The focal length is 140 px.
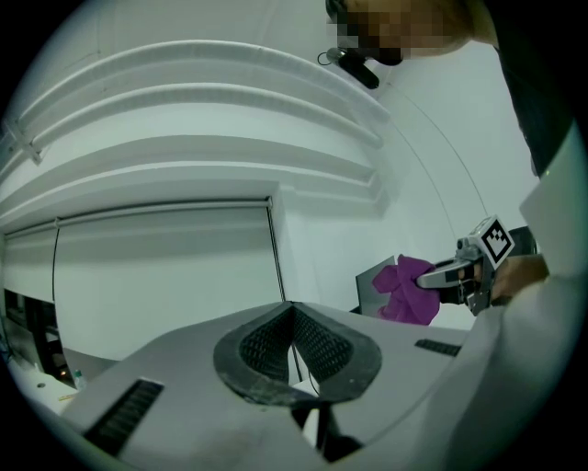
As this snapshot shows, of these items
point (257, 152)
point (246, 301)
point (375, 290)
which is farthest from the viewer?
point (257, 152)

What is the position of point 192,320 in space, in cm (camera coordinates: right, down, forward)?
(-52.3, 45.1, 55.3)

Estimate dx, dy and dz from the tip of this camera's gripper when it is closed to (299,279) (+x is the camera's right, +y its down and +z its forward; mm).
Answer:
(23, 168, 541)

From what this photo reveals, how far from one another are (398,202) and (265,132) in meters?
1.220

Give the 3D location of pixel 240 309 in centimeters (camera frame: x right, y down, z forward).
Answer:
(-29.1, 41.6, 67.5)

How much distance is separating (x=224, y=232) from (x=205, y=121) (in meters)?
0.668

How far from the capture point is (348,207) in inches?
40.08

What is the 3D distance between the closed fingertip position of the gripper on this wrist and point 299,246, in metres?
0.594

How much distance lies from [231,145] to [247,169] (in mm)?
175

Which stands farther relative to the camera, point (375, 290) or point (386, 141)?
point (386, 141)

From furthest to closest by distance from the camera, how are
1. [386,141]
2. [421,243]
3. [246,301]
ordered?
[386,141], [421,243], [246,301]

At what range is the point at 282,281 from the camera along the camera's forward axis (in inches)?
32.03

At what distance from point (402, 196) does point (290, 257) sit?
114.1 centimetres

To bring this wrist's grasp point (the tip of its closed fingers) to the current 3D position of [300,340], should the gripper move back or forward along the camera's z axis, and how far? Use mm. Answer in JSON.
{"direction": "back", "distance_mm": 22}

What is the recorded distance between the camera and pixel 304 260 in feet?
2.271

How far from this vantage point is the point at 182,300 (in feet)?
1.856

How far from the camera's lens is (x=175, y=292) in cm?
56.2

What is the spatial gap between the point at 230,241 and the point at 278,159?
0.608 meters

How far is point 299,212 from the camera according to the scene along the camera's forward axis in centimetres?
77.9

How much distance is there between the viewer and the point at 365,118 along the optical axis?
1253 mm

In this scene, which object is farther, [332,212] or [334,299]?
[332,212]

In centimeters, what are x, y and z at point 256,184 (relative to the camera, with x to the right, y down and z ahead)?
(-21.3, -28.6, 76.5)

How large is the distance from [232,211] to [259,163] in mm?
345

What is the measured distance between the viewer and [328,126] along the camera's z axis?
26.44 inches

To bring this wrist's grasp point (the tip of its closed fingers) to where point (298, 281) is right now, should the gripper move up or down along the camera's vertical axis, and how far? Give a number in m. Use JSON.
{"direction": "down", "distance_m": 0.176}

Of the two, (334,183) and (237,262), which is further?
(334,183)

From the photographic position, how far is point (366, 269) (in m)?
0.902
